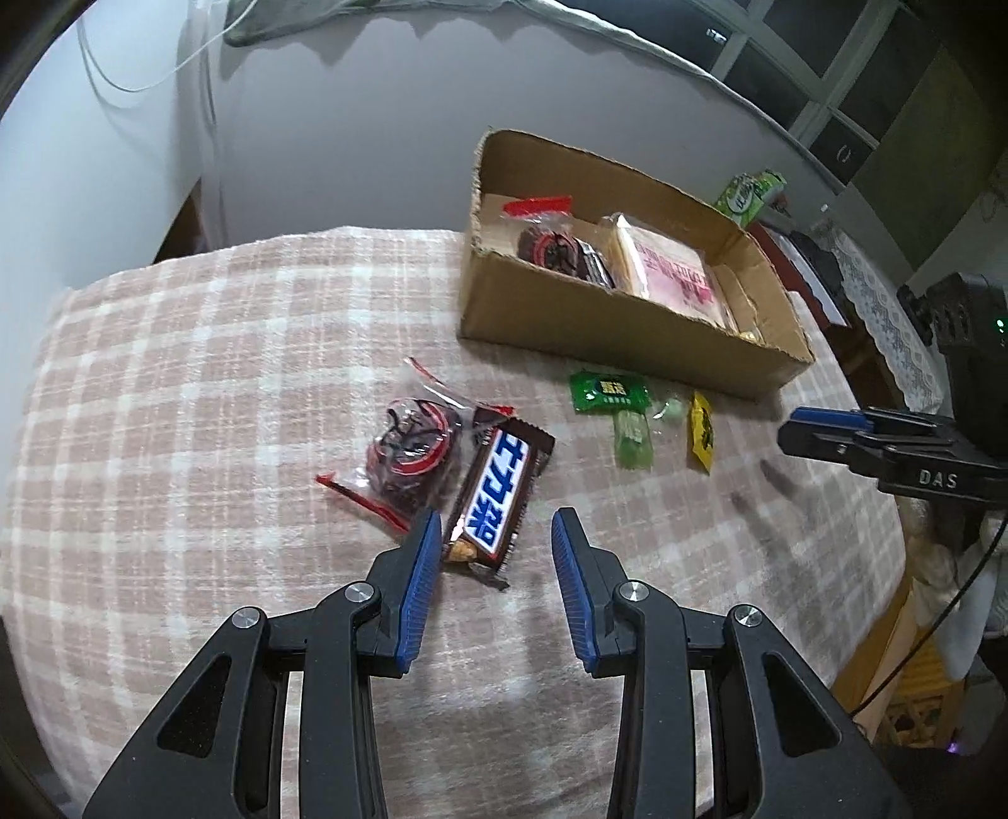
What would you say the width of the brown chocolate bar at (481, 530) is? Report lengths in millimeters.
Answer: About 27 mm
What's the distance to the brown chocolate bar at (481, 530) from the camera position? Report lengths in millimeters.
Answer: About 147 mm
